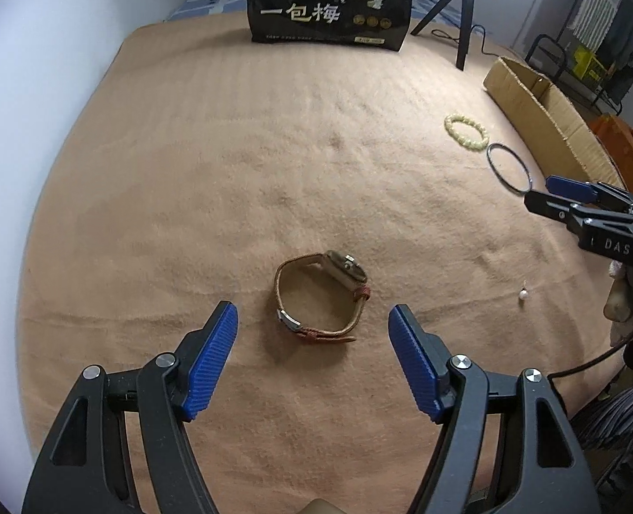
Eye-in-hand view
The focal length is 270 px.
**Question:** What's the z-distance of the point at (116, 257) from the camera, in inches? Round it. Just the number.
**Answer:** 7

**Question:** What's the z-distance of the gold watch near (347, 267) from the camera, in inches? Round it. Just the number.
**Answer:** 7

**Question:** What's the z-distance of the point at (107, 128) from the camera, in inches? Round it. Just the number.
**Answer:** 8

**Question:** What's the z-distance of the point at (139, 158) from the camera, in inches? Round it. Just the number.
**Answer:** 8

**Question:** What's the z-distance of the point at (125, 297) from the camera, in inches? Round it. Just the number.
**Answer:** 6

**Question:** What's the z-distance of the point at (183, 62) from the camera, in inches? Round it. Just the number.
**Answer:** 11

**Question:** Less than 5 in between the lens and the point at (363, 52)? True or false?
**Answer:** False.

